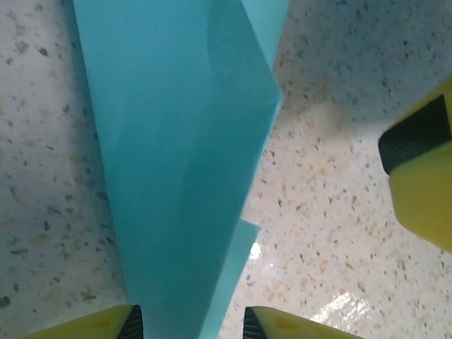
- in gripper frame, up/down to the light-blue paper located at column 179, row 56?
- Up 6.3 cm.
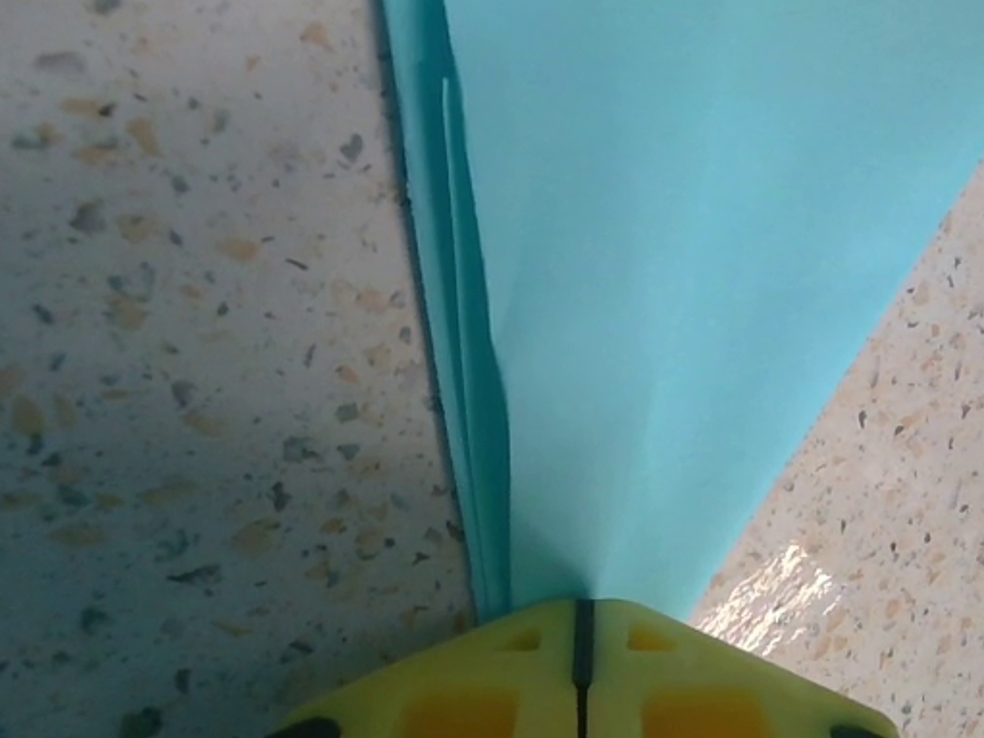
- in gripper frame, up/down to the light-blue paper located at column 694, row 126?
- Up 5.8 cm.
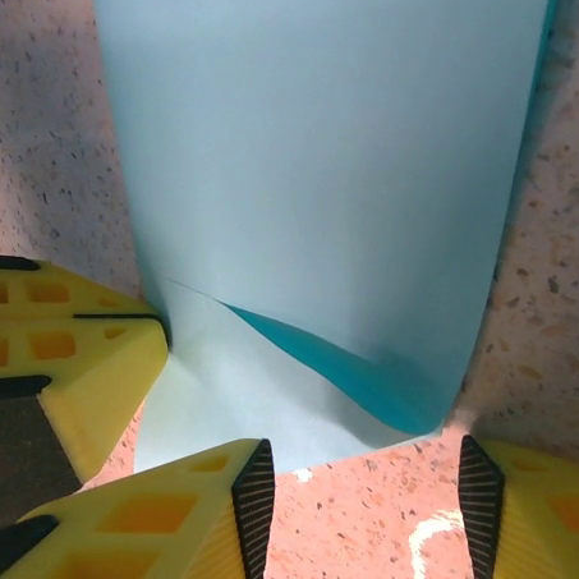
- in gripper frame, up/down to the paper located at column 320, row 119?
- Up 5.8 cm.
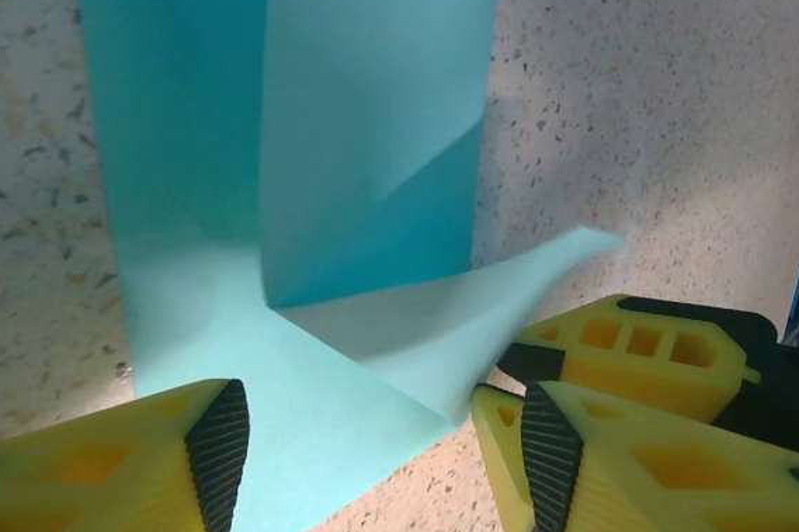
- in gripper frame, up/down to the light-blue paper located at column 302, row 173?
- Up 2.6 cm.
